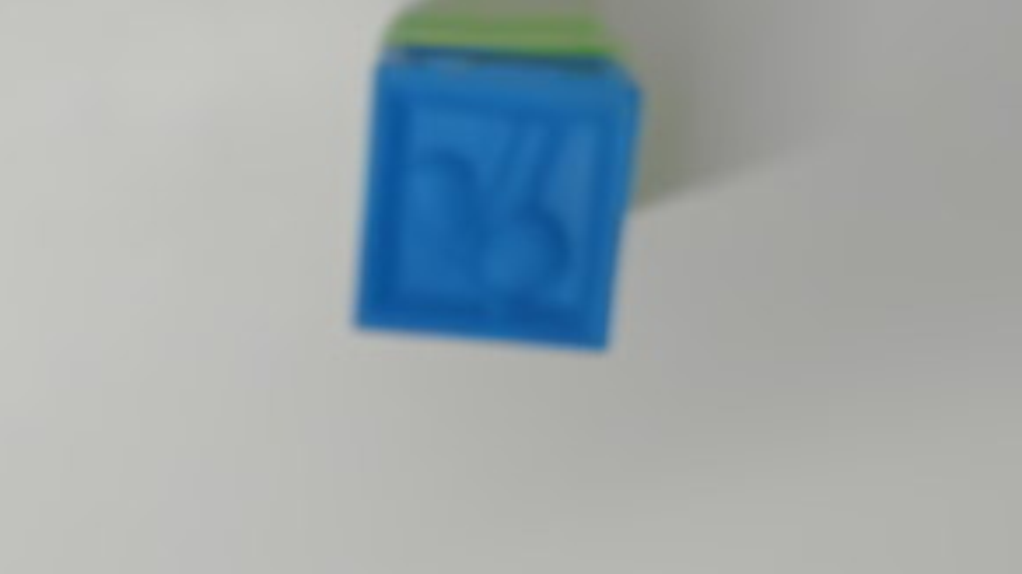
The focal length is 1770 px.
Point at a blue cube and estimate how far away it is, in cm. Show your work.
Pixel: (502, 152)
Edges: (370, 182), (628, 206)
Size in the image = sqrt((628 - 370)**2 + (206 - 182)**2) = 259 px
Real size ~ 5.2 cm
Depth = focal length * real size / size in the image = 1770 * 5.2 / 259 = 35.5 cm
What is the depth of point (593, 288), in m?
0.362
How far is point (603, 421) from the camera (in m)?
0.481
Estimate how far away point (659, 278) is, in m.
0.469
